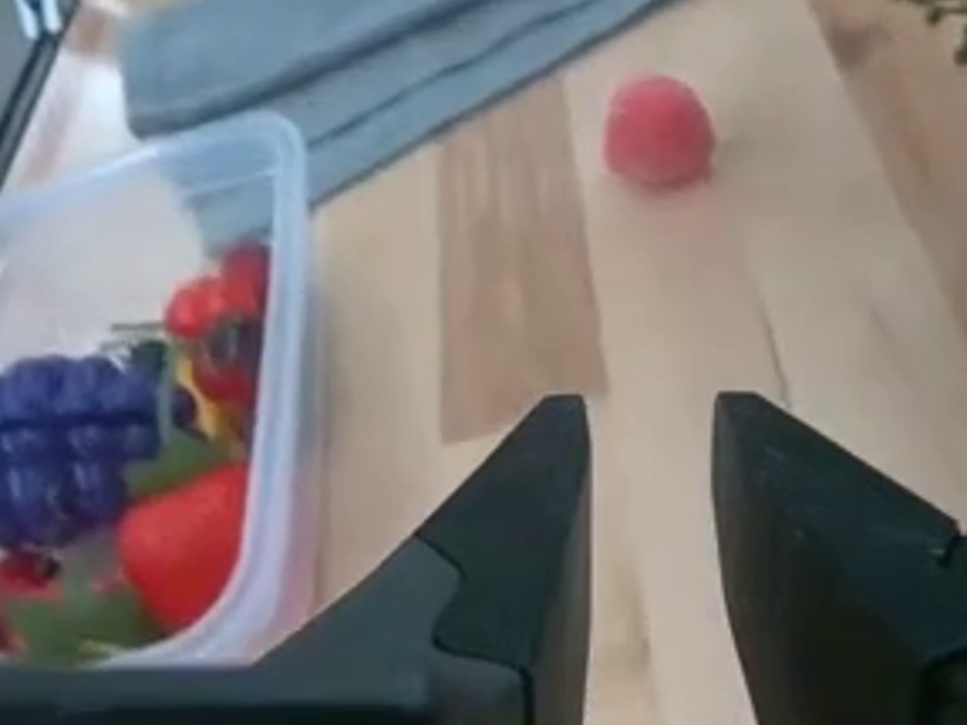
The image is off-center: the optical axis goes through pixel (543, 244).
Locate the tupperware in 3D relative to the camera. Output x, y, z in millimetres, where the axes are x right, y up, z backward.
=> (-162, -14, -328)
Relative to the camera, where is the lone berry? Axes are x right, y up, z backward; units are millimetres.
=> (33, 32, -317)
